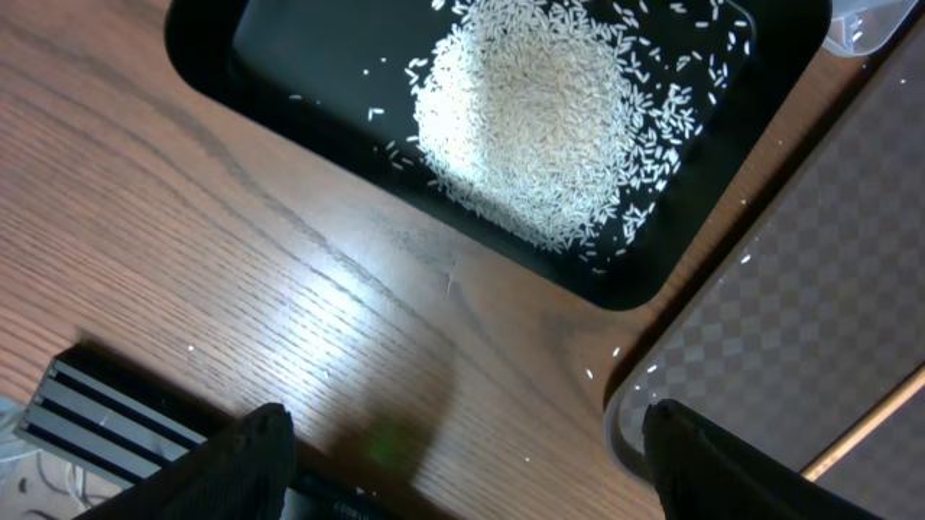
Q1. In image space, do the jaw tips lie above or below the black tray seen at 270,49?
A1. Below.

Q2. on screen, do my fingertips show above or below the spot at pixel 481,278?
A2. Below.

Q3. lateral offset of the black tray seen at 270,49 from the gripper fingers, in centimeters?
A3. 10.4 left

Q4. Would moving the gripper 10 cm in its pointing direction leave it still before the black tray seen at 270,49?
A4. Yes.

